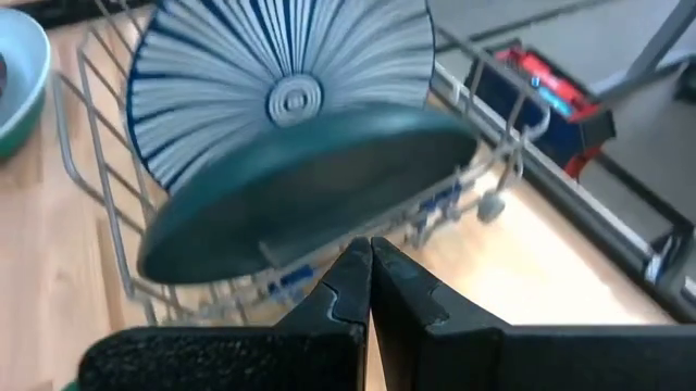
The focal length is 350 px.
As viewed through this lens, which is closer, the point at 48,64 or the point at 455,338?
the point at 455,338

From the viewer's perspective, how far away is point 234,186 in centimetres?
14.6

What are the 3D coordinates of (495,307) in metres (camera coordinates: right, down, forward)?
(0.119, 0.091, 0.281)

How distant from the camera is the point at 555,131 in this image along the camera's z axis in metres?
1.128

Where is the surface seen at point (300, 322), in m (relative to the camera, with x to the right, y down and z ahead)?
(-0.008, 0.022, 0.061)

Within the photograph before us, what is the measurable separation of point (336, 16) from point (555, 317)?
27.2 centimetres

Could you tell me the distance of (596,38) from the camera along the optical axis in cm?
201.4

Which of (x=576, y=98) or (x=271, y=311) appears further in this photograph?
(x=576, y=98)

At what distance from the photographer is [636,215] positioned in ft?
4.352

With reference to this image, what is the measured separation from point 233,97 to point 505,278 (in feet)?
0.829

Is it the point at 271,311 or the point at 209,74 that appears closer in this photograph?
the point at 209,74

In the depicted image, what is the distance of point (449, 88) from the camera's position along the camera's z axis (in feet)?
1.354

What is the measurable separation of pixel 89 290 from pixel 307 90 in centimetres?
25.2

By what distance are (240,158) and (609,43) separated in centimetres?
251.6

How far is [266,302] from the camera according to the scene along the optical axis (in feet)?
0.929

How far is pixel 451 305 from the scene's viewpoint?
6.6 centimetres

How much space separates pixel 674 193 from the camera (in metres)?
1.375

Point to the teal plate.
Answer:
(315, 185)

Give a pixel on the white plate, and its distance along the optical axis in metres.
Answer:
[288, 98], 0.250 metres
